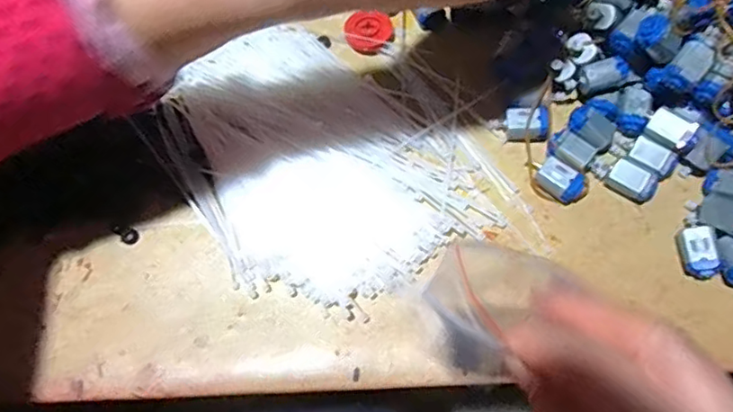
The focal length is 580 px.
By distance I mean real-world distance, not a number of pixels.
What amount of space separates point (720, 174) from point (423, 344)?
0.200 m

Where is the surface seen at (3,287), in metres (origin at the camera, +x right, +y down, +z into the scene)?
(-0.215, 0.047, 0.352)

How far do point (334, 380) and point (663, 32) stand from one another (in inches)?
10.58

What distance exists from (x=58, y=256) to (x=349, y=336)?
0.598ft

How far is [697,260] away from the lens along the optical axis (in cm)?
32.5

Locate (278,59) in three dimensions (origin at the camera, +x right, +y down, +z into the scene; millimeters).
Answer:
(-58, -97, 376)

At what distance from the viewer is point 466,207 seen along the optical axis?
35.2 cm

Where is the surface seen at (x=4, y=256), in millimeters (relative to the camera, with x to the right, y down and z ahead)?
(-218, 30, 357)

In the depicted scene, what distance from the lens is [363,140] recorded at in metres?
0.362

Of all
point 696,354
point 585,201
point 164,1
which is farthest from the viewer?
point 585,201

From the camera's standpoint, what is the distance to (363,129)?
0.365 metres

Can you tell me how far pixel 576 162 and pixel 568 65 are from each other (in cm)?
6.1

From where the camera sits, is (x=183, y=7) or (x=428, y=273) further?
(x=428, y=273)

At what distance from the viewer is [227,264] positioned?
34.9 centimetres

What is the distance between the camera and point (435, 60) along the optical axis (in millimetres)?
385

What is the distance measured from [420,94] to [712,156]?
0.178 meters

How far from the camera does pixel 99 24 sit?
21.4 centimetres

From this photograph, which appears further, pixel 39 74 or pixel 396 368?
pixel 396 368

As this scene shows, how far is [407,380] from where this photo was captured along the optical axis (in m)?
0.328

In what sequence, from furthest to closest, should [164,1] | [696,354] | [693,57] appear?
[693,57] > [164,1] > [696,354]

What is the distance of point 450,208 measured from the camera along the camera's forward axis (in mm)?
350

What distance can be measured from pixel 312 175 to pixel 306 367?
0.110 meters

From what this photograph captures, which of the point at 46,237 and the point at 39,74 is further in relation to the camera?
the point at 46,237
